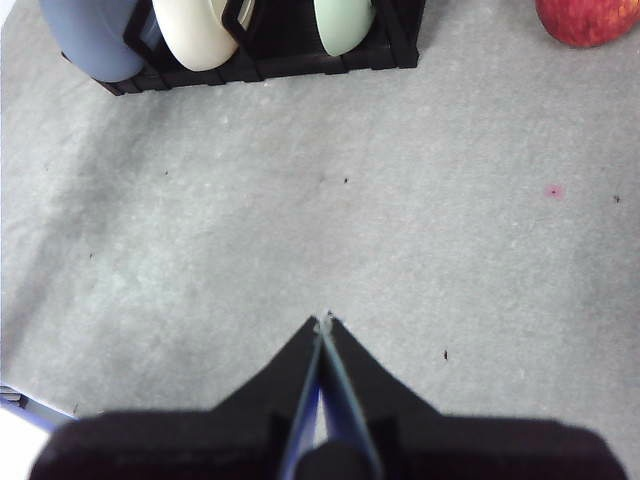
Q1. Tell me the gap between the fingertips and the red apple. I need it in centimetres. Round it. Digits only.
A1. 30

